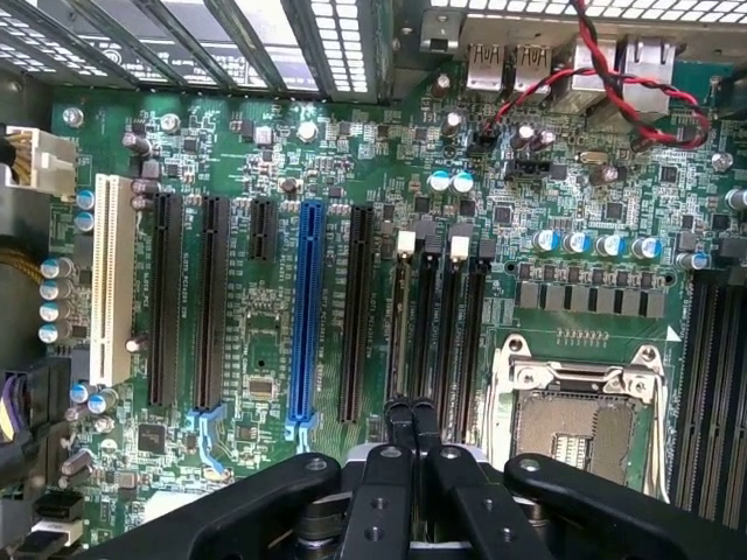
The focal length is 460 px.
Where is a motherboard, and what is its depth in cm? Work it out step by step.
Location: (294, 265)
Edges: (67, 317), (690, 279)
Size in pixels = sqrt((690 - 67)^2 + (317 - 279)^2) = 624 px
Real size ≈ 26.6 cm
Distance from the camera = focal length * real size / size in pixels = 460 * 26.6 / 624 = 19.6 cm
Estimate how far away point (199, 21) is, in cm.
13.1
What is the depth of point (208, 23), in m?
0.132
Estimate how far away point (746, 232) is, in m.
0.188
